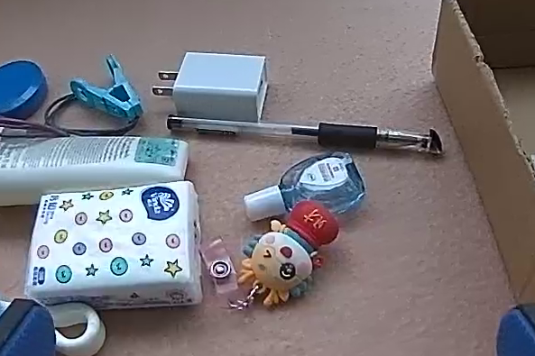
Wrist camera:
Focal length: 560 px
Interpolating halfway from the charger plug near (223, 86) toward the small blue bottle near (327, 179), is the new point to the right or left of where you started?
right
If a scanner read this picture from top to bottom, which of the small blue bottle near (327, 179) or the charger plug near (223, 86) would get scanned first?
the charger plug
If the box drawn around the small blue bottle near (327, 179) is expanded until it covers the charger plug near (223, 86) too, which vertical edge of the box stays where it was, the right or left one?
right
